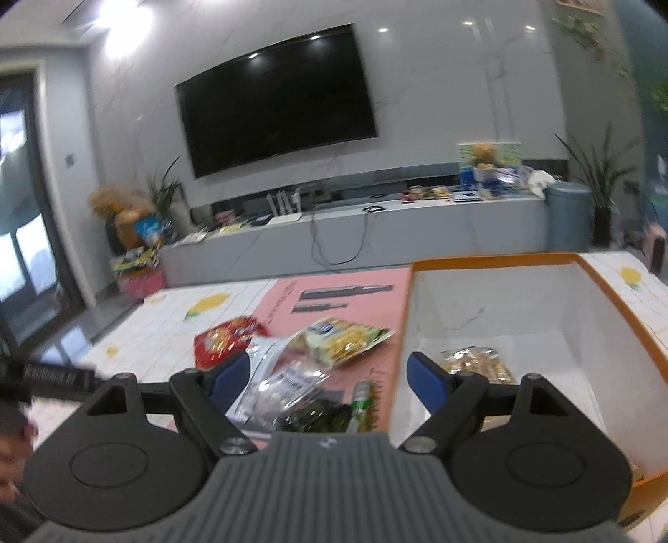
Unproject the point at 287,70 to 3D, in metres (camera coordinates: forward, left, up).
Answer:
(1.455, 0.239, 1.182)

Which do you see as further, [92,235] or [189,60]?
[92,235]

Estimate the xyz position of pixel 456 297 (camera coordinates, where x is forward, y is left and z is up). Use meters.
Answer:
(0.357, -0.152, -0.019)

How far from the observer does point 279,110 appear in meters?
1.572

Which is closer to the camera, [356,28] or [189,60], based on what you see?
[356,28]

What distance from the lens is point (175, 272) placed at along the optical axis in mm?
2006

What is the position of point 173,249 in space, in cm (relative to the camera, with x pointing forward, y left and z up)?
(192.8, 106.0, 21.6)

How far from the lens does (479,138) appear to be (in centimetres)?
149.8

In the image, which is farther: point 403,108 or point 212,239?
point 212,239

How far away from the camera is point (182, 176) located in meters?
1.977

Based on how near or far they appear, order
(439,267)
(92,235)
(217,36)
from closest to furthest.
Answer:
(439,267)
(217,36)
(92,235)

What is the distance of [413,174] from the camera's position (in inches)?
66.57

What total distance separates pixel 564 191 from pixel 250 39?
1943mm

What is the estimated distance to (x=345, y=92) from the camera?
145.9 cm

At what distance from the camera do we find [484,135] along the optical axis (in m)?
1.486

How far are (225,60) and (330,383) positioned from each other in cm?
204.8

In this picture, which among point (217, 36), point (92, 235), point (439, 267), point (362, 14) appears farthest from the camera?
point (92, 235)

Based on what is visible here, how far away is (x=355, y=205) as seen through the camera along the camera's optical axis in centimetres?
178.0

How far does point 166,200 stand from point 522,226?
2.247 m

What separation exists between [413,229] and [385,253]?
198mm

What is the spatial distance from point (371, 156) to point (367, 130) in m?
0.177

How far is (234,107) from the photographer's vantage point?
1605mm

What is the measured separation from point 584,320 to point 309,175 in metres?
1.740
